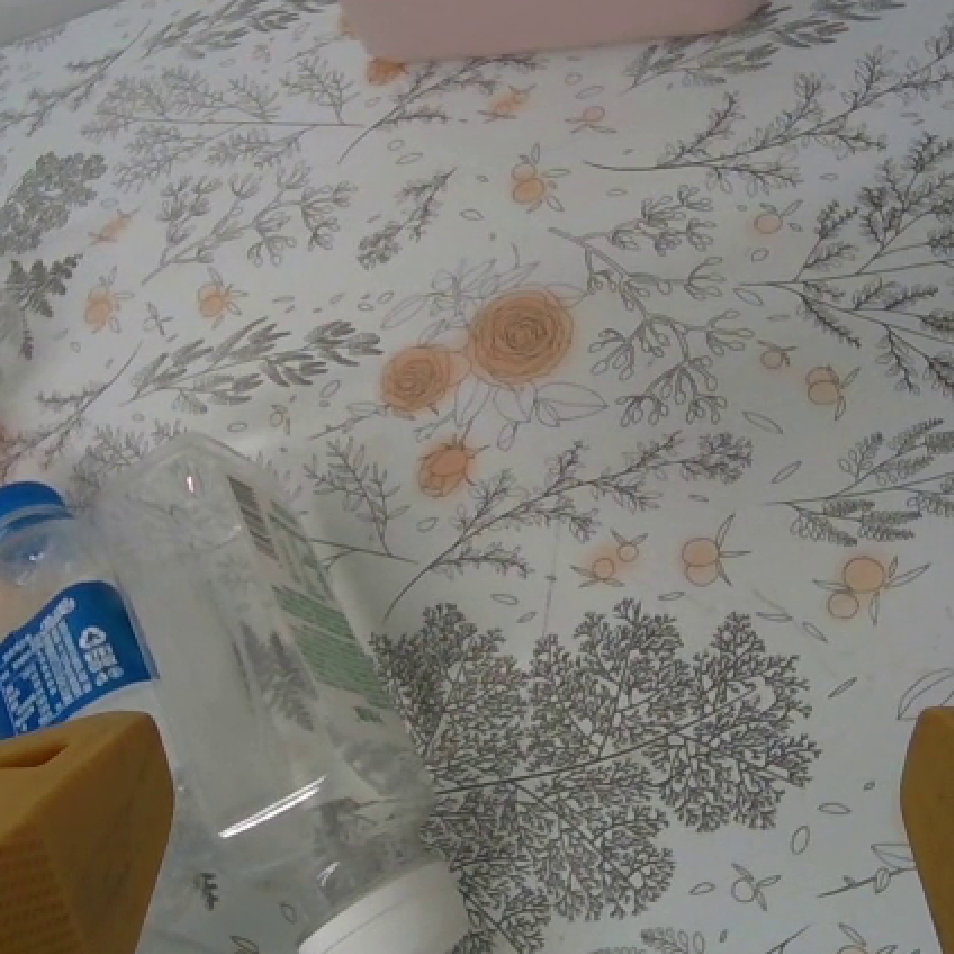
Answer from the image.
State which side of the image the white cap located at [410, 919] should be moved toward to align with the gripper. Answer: right
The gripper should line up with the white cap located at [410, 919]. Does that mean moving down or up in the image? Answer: down
